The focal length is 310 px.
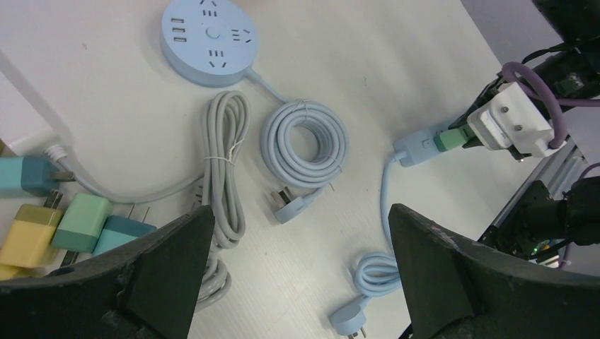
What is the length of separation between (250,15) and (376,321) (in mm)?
429

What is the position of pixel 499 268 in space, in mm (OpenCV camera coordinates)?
(46, 23, 71)

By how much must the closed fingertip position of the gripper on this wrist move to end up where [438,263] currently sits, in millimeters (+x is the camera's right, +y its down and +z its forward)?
(43, 10, -56)

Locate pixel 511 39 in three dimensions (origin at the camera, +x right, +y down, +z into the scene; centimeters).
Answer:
(46.0, -29.1, 67.3)

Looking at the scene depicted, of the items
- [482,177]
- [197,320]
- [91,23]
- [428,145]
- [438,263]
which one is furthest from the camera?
[482,177]

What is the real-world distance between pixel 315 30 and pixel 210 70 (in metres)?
0.192

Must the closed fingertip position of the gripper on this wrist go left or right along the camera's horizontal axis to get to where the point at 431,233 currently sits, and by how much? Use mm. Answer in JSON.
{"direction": "right", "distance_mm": 44}

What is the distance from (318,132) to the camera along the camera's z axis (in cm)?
38.1

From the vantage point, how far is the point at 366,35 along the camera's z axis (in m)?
0.494

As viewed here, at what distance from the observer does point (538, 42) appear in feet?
2.103

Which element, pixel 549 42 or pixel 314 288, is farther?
pixel 549 42

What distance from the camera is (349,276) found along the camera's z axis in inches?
14.73

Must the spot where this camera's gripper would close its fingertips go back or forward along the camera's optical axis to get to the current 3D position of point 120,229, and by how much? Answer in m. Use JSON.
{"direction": "forward", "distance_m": 0.115}

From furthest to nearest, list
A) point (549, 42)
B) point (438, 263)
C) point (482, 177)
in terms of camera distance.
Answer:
point (549, 42), point (482, 177), point (438, 263)

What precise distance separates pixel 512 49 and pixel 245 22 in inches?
24.68

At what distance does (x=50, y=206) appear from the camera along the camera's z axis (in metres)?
0.245

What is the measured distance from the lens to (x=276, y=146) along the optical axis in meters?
0.343

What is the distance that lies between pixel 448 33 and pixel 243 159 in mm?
493

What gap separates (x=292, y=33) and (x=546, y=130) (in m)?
0.325

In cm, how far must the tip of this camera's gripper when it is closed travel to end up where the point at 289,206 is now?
18.3

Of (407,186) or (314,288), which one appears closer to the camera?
(314,288)

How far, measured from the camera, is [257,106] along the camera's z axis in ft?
1.245

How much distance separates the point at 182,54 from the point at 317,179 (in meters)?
0.200

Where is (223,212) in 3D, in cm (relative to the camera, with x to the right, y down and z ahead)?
(-7.7, 4.0, 28.8)

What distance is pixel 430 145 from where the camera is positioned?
44.3cm

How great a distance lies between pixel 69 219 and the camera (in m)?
0.240
